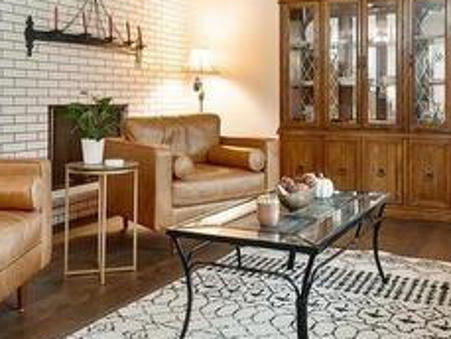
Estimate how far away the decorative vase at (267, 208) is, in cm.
243.0
